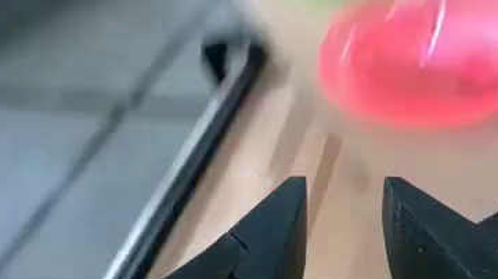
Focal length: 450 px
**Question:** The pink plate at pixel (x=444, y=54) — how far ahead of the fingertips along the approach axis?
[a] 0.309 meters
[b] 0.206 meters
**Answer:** b

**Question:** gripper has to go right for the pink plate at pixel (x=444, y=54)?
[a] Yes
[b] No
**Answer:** a

